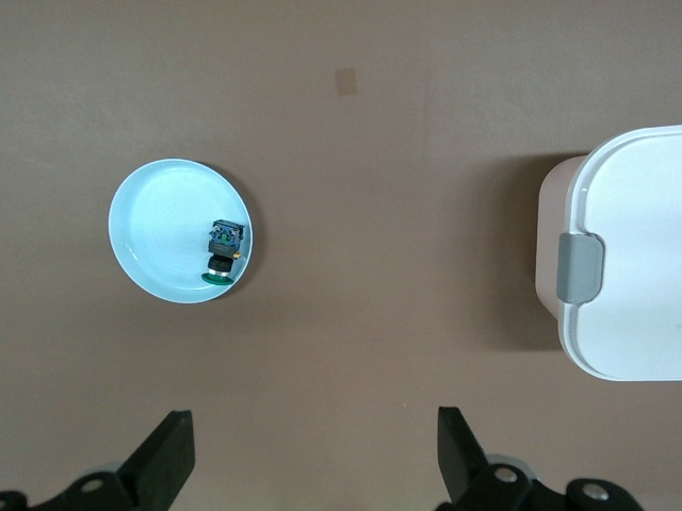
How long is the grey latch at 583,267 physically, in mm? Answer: 64
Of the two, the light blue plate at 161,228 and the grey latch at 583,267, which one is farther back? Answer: light blue plate
